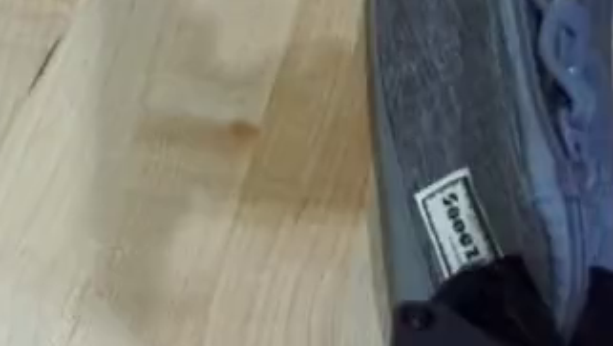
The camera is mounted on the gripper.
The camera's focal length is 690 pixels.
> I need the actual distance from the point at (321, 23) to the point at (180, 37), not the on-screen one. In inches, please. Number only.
2.4
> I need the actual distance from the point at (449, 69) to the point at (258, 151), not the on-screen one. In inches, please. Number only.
3.4
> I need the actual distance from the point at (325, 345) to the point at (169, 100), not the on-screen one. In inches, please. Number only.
4.7
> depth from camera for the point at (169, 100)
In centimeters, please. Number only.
28.9
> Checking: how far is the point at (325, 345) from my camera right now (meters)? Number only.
0.236
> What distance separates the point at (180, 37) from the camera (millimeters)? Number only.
306
